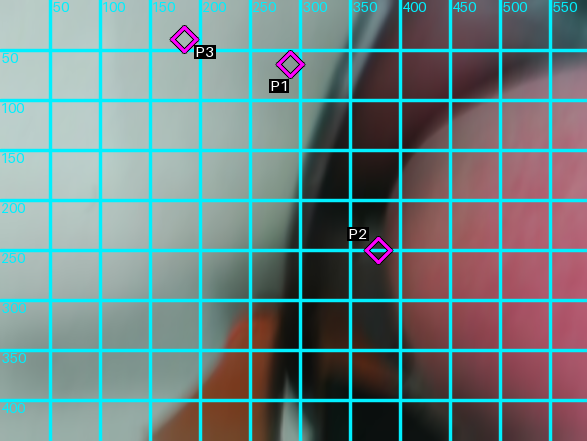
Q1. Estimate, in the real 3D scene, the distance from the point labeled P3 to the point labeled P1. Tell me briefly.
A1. The point labeled P3 and the point labeled P1 are 1.1 in apart.

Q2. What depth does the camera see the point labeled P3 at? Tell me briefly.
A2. The distance from the camera to the point labeled P3 is 4.8 in.

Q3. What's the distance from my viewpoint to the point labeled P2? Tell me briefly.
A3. Relative to the camera, the point labeled P2 sits at a depth of 5.3 in.

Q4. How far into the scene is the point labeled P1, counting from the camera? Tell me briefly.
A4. The point labeled P1 sits 5.4 in from the camera.

